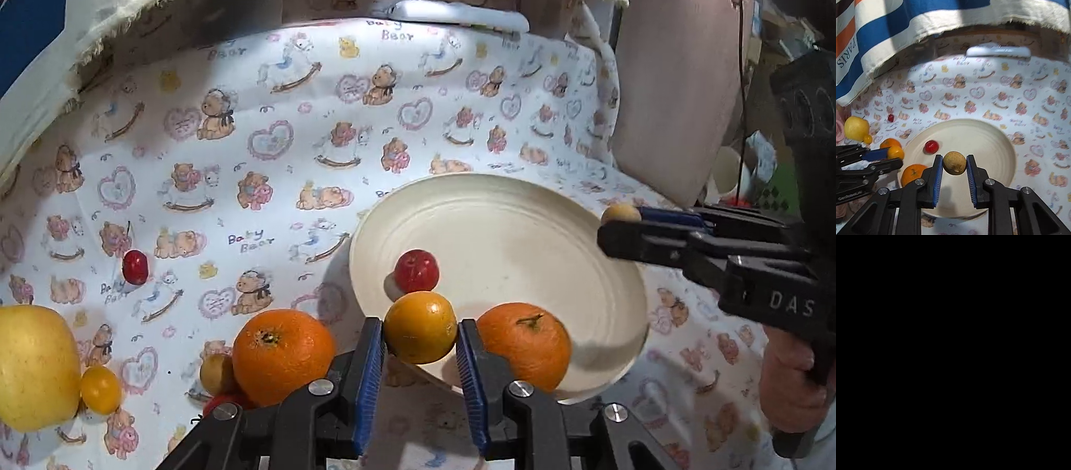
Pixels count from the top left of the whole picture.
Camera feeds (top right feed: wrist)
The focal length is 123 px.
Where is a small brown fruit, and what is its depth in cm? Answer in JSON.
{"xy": [954, 163], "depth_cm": 10.9}
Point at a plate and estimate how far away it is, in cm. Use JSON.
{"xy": [994, 131], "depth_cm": 22.3}
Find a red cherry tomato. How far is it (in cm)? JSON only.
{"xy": [931, 146], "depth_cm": 22.1}
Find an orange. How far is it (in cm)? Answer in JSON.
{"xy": [913, 174], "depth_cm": 15.2}
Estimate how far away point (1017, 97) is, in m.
0.261
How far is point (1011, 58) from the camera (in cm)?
20.5
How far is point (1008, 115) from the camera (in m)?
0.284
